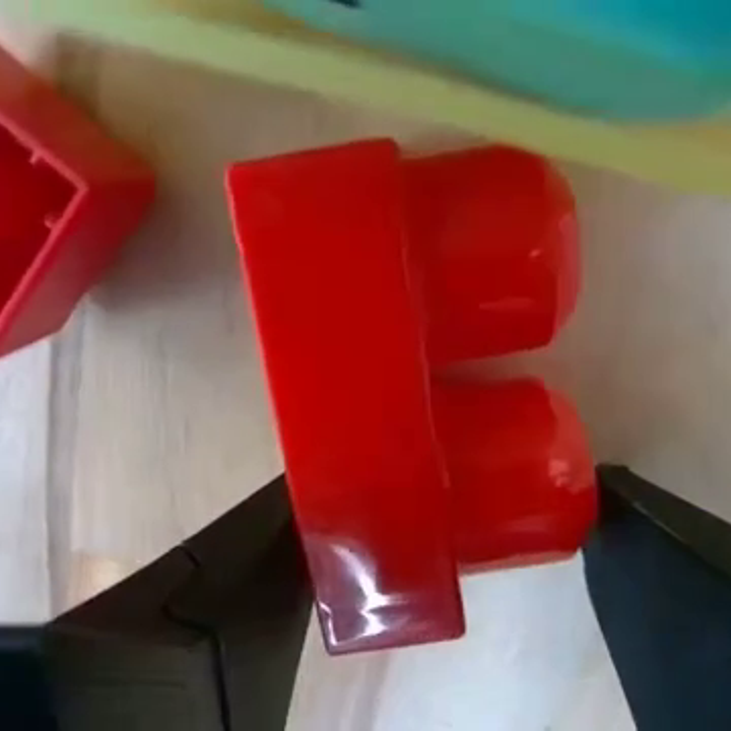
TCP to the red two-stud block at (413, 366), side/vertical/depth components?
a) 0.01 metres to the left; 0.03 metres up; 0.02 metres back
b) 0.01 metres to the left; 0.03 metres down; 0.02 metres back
a
